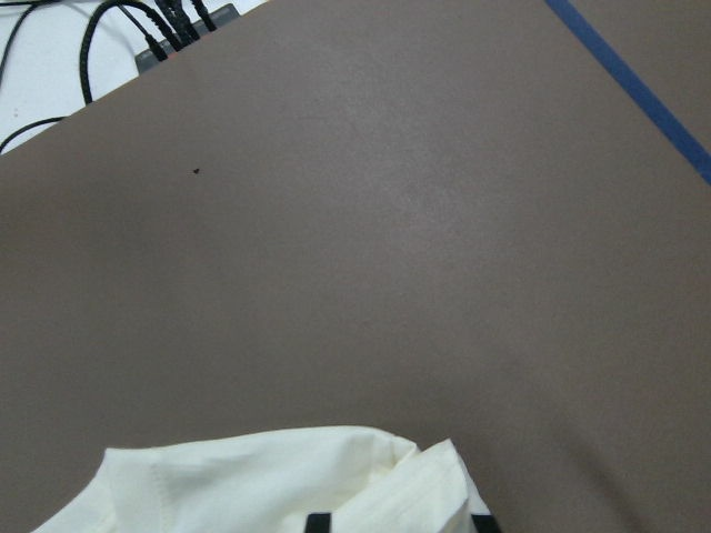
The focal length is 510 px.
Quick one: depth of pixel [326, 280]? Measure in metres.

Pixel [326, 280] appears at a camera distance of 0.251 metres.

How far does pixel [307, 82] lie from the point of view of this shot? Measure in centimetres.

Looking through the camera, pixel [307, 82] is about 28.7 centimetres away.

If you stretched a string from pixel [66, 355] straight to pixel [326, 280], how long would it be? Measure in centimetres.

The segment joining pixel [66, 355] and pixel [326, 280] has a length of 13.8 centimetres.

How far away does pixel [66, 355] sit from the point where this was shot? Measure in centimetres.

Seen from the camera, pixel [66, 355] lies at a depth of 26.1 centimetres.

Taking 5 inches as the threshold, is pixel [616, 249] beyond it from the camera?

Yes

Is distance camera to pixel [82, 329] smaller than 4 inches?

No

